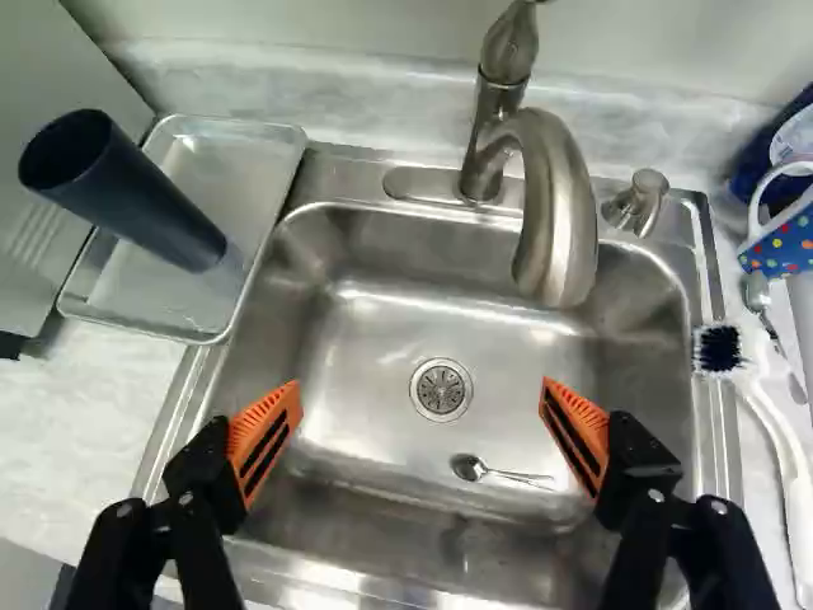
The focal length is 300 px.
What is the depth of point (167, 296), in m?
0.385
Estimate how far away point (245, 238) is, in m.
0.404
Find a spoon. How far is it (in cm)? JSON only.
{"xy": [470, 468], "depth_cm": 50.2}
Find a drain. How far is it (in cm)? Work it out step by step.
Location: (442, 392)
Edges: (440, 359), (440, 422)
Size in pixels = 422 - 359 = 63 px
True size ≈ 11.1 cm
Distance from the camera = focal length · true size / size in pixels = 300 · 11.1 / 63 = 52.9 cm
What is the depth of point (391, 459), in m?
0.507
